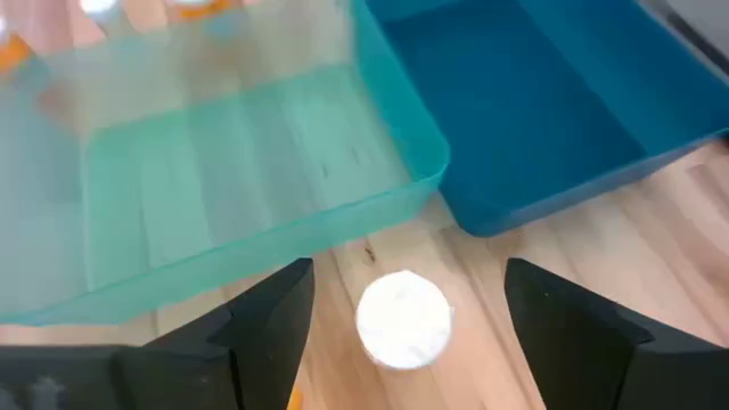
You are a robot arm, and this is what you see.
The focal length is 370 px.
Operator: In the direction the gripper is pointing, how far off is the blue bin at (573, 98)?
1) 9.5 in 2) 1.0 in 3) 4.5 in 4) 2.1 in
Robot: 1) 9.5 in
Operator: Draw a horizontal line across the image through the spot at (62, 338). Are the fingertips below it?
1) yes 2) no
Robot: 2) no
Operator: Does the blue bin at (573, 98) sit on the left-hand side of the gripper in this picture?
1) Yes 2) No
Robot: 2) No
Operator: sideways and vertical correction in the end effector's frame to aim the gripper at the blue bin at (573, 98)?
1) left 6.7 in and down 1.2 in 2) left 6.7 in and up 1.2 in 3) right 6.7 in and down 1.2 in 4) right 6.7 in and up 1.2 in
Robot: 4) right 6.7 in and up 1.2 in
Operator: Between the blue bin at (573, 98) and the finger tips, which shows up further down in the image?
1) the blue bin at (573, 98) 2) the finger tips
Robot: 2) the finger tips
